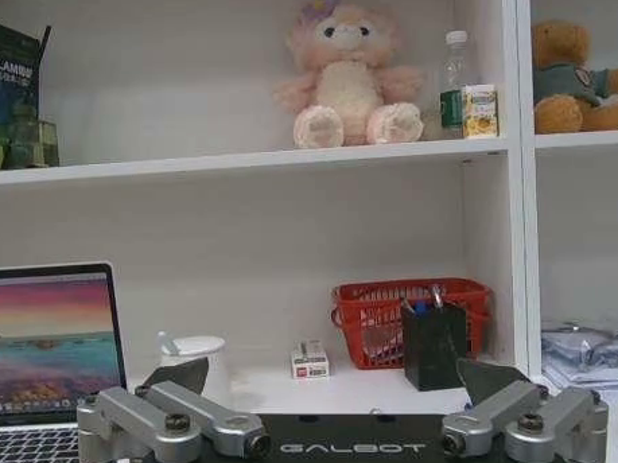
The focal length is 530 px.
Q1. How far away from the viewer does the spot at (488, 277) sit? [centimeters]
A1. 86.5

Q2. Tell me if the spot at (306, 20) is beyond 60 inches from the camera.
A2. no

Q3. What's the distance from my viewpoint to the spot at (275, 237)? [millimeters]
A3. 990

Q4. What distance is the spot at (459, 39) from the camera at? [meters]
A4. 0.836

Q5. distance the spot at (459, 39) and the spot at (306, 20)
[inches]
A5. 9.9

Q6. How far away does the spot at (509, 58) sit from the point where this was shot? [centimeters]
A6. 73.6

